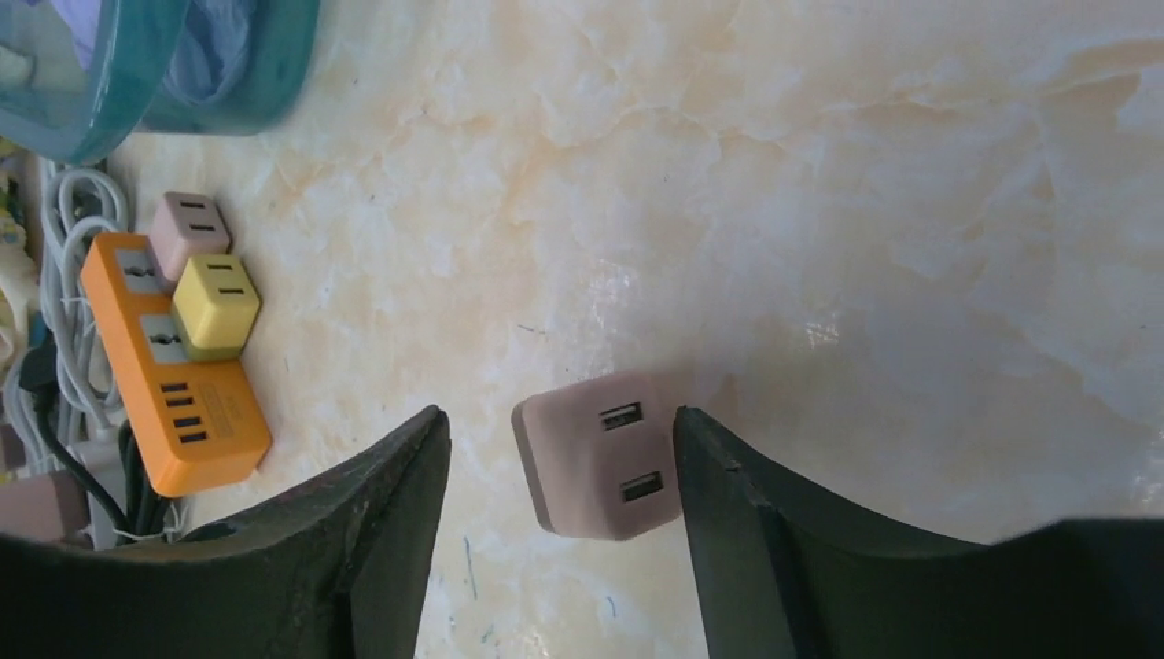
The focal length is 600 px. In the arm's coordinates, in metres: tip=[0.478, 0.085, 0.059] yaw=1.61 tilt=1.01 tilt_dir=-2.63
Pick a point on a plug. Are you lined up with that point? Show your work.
Plug: pixel (592, 429)
Where the gripper would land, going straight down: (566, 415)
Error right in the image: about 0.007 m
Error up in the image: about -0.002 m
Image right, in the arm's axes = (cos(yaw), sin(yaw)) = (cos(1.61), sin(1.61)) = (-0.039, 0.999)
Image up, in the arm's axes = (-sin(yaw), cos(yaw)) = (-0.999, -0.039)
Move = error right * image right + error up * image up = 0.007 * (-0.039, 0.999) + (-0.002) * (-0.999, -0.039) = (0.002, 0.007) m
Target = tip + move = (0.478, 0.085) + (0.002, 0.007) = (0.480, 0.092) m
Length of the move = sqrt(0.002^2 + 0.007^2) = 0.007 m
Lined up (within 0.02 m)? 0.007 < 0.02, so yes
